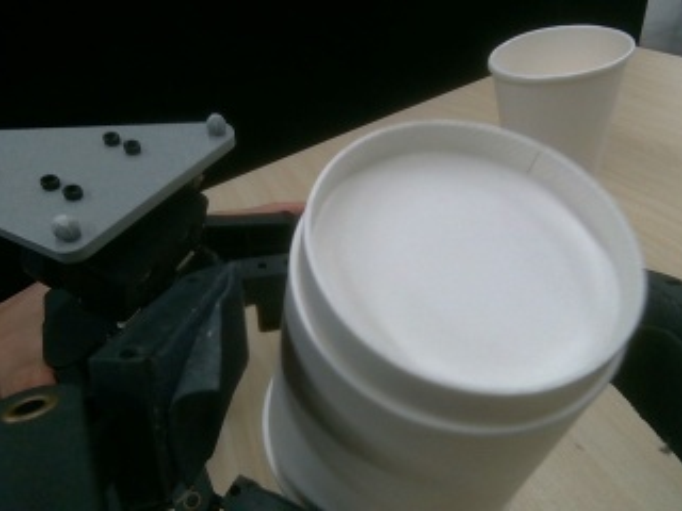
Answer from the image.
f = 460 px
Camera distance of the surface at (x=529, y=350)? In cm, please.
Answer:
7.3cm
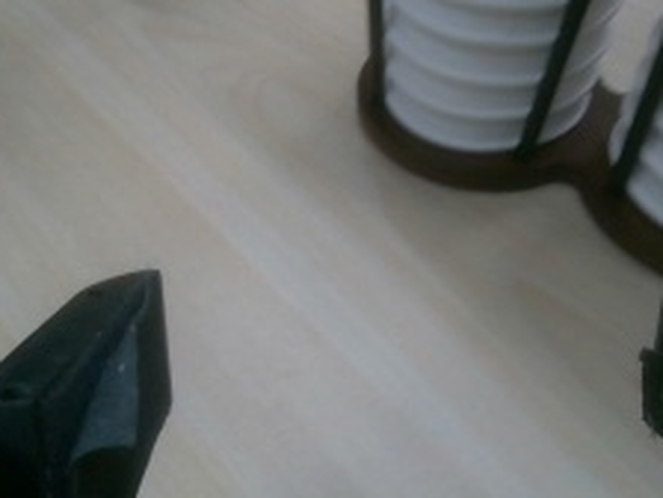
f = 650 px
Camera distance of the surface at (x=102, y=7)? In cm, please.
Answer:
35.7cm
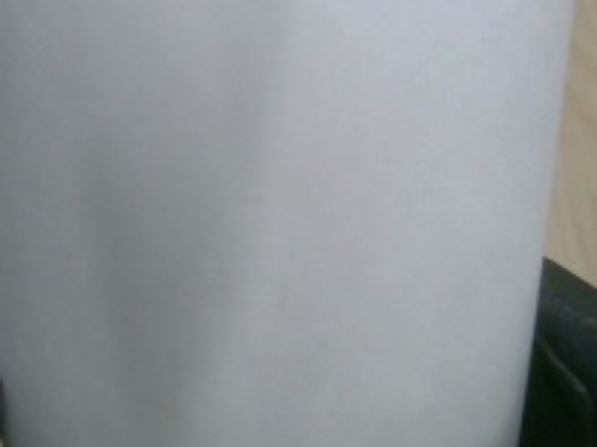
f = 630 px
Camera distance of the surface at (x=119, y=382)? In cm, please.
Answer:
5.8cm
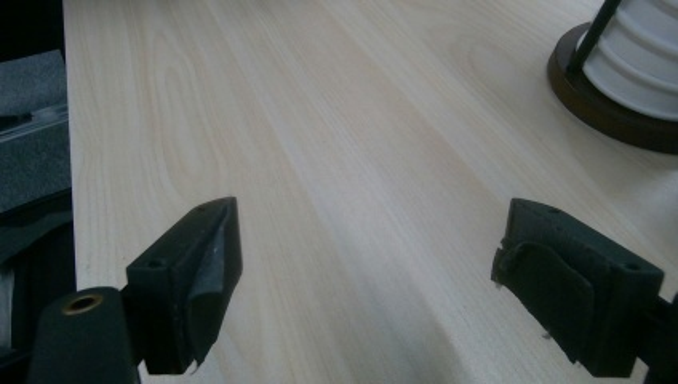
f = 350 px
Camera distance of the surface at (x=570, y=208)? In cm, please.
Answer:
16.2cm
